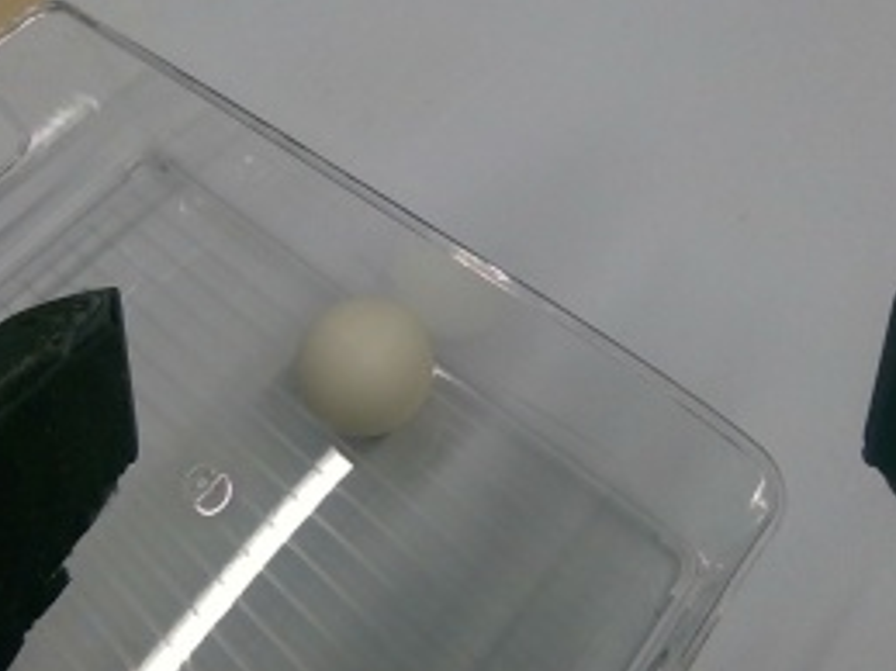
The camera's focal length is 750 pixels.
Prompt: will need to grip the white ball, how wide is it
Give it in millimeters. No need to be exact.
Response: 39 mm.

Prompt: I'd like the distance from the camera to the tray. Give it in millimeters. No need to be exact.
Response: 218 mm.

